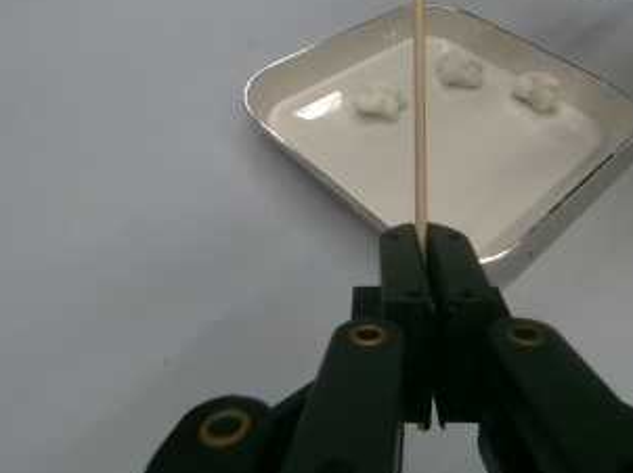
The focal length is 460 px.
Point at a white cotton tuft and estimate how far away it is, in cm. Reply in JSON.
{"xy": [535, 88], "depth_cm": 23.3}
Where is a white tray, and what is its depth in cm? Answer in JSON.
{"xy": [516, 158], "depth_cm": 21.8}
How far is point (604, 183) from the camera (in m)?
0.21
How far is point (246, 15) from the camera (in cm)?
29.2
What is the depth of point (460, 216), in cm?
19.5
